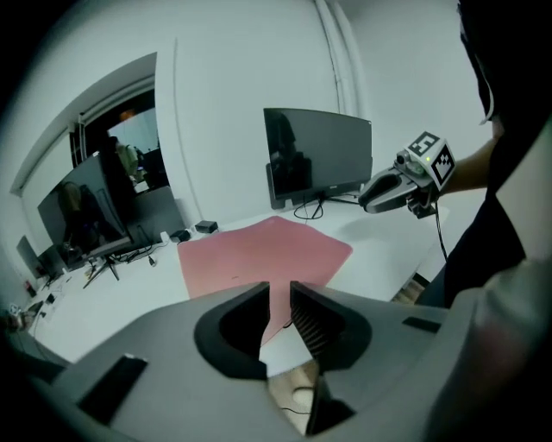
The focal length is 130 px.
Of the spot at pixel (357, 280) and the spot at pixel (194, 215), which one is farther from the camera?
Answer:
the spot at pixel (194, 215)
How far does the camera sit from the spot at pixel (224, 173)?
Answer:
approximately 608 mm
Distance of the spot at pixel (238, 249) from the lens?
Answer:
approximately 427 mm
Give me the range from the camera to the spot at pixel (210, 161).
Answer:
approximately 563 mm
